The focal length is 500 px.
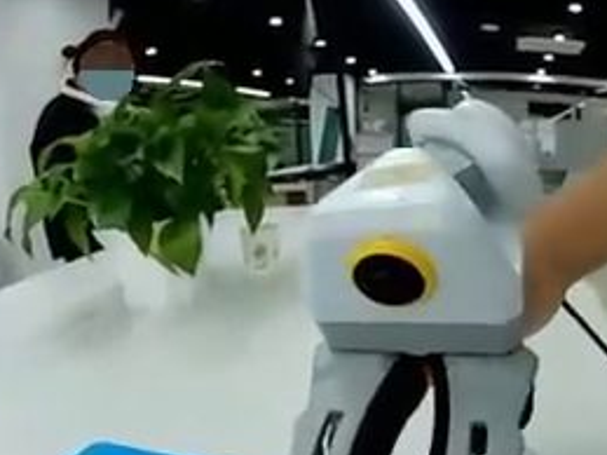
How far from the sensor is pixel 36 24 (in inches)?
113.24

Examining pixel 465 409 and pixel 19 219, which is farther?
pixel 19 219

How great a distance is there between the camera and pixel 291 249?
3.443 feet

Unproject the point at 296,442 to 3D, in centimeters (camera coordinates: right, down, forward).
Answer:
(-0.3, 7.8, 16.9)

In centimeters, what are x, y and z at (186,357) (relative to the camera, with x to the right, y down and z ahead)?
(-12.6, 13.3, 50.3)

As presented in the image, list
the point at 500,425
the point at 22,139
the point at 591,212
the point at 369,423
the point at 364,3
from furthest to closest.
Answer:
the point at 364,3 > the point at 22,139 > the point at 591,212 > the point at 369,423 > the point at 500,425

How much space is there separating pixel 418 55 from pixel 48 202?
18.262 feet

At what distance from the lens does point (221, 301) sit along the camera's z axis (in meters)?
0.702

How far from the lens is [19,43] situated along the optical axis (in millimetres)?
2771

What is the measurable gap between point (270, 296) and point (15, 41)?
310.0cm

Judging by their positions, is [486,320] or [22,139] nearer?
[486,320]

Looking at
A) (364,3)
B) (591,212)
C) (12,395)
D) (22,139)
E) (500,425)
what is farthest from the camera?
(364,3)

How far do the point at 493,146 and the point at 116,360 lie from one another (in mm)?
478

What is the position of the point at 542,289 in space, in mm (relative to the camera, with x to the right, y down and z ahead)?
(106, 24, 201)

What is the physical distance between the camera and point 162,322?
2.062 ft

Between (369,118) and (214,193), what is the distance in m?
5.234

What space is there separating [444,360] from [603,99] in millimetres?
6118

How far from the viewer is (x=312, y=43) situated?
1977 mm

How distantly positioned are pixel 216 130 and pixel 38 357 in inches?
14.40

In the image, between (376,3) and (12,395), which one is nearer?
(12,395)

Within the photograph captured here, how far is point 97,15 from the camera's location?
3420 mm

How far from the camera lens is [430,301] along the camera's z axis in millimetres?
149

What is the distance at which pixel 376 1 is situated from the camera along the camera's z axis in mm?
4653
